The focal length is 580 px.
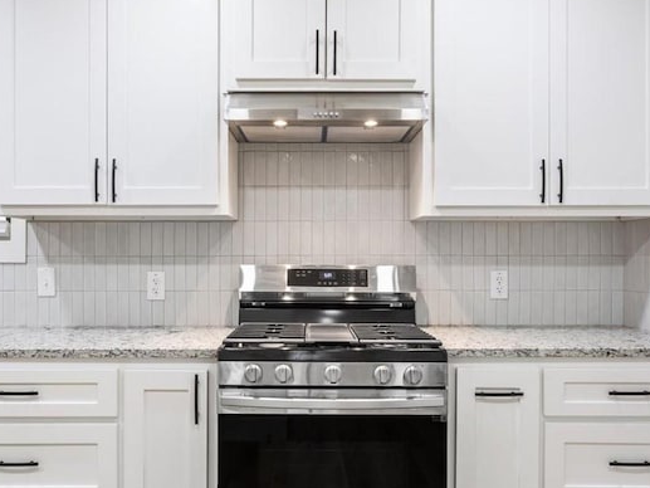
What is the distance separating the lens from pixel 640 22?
2123 mm

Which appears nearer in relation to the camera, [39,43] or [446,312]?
[39,43]

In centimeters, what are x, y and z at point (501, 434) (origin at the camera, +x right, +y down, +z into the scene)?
(57, 62, 191)

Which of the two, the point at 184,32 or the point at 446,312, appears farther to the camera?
the point at 446,312

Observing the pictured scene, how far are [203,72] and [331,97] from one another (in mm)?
488

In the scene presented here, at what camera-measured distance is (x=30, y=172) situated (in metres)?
2.12

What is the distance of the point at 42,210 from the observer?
2149 millimetres

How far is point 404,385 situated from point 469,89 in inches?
42.4

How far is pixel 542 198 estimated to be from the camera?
2131 millimetres

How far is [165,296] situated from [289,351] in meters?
0.84

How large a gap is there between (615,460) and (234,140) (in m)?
1.77

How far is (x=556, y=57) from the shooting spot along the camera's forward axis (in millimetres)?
2123

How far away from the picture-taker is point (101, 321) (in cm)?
246

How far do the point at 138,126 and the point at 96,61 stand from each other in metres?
0.28

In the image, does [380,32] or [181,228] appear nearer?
[380,32]

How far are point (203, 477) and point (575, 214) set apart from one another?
5.26 feet

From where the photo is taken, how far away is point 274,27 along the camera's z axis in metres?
2.09

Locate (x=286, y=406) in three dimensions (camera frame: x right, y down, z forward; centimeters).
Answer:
(-12, 51, 183)

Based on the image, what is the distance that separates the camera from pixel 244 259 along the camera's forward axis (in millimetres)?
2479

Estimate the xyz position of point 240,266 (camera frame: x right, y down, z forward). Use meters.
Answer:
(-0.35, 0.09, 2.44)

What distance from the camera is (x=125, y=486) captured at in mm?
1902
